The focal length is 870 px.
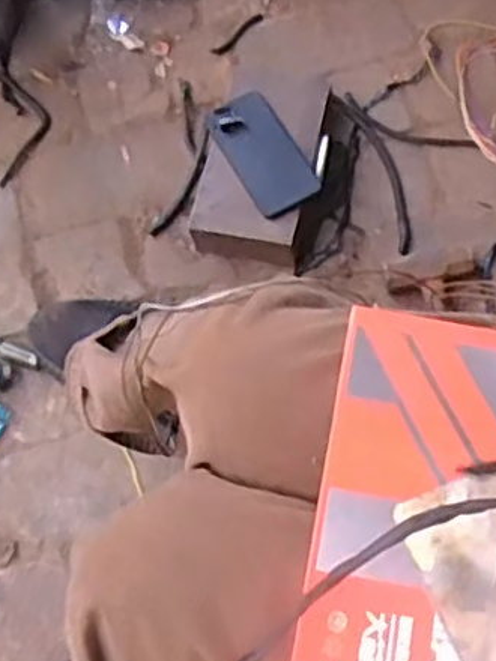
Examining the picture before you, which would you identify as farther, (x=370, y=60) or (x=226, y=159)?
(x=370, y=60)

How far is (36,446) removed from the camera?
934 millimetres

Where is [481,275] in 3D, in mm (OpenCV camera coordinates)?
(261, -61, 948)

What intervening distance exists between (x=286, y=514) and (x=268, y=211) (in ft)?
1.794

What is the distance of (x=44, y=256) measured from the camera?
100.0 centimetres

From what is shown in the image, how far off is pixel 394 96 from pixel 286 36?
0.162 m

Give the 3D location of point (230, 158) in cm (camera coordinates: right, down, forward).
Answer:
(-1.7, -18.7, 95.1)

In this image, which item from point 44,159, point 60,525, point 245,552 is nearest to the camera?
point 245,552

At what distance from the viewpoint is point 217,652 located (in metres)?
0.396

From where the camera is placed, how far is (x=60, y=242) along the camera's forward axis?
1.006 meters

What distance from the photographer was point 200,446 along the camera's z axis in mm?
489

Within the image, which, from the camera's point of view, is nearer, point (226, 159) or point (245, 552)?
point (245, 552)

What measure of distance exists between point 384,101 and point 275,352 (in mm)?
669

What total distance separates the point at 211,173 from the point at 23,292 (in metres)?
0.239

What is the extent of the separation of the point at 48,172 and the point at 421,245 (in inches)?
17.11

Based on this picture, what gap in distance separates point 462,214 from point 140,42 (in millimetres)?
444

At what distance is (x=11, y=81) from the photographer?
1.081 meters

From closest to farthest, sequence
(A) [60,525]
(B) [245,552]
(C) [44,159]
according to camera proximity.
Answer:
(B) [245,552] < (A) [60,525] < (C) [44,159]

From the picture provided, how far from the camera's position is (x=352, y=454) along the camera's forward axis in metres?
0.372

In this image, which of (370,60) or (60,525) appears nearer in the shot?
(60,525)

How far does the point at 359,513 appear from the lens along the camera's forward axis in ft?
1.185

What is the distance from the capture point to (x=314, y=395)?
17.06 inches

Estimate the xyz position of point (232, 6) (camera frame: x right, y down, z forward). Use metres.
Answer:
(-0.017, -0.405, 1.095)
